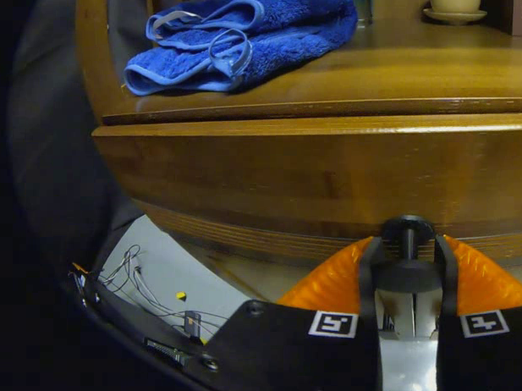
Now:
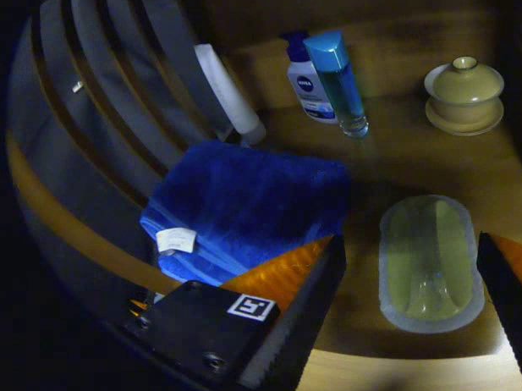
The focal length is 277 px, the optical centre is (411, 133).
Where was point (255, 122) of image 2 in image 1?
hidden
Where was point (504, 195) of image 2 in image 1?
[493, 39]
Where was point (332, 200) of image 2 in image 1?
[342, 16]
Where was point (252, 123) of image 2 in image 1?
hidden
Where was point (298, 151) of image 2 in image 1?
hidden
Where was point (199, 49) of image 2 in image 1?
out of view
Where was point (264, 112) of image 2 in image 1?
hidden
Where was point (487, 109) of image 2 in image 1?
out of view
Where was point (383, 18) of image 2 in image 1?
out of view
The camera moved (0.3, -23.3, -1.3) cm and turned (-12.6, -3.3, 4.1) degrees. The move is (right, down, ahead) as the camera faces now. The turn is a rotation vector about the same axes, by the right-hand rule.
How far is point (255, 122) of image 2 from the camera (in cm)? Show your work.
Match in image 1: hidden, so can't triangulate
Estimated depth: about 32.5 cm
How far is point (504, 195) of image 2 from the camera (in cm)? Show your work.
Match in image 1: (493, 39)
Lens distortion: too large to triangulate
Estimated depth: about 23.6 cm
